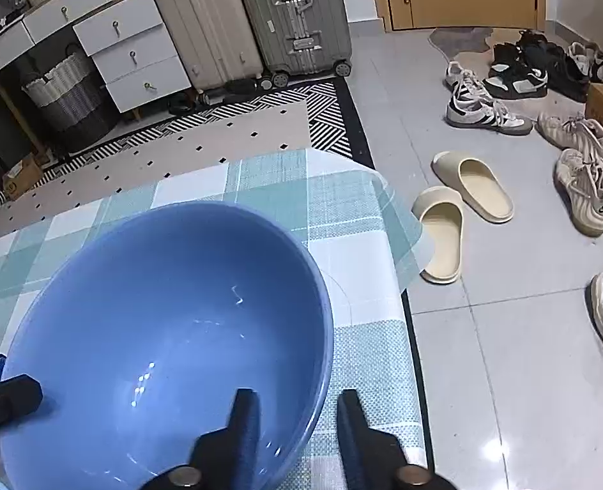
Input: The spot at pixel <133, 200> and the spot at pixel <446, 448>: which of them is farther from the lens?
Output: the spot at pixel <446, 448>
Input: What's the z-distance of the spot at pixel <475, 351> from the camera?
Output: 0.71 meters
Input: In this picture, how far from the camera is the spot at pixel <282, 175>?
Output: 0.37 meters
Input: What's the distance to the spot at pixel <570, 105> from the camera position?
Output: 1.17 meters
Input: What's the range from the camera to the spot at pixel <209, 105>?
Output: 1.68 meters
